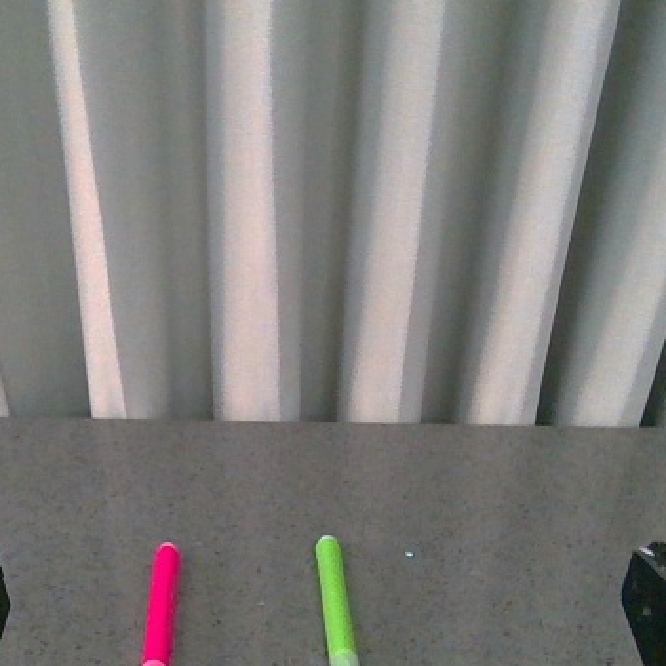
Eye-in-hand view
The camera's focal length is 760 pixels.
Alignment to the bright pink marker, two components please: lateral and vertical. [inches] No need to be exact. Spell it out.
Left two inches / down ten inches
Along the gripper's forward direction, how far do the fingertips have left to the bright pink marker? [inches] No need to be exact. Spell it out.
Nine inches
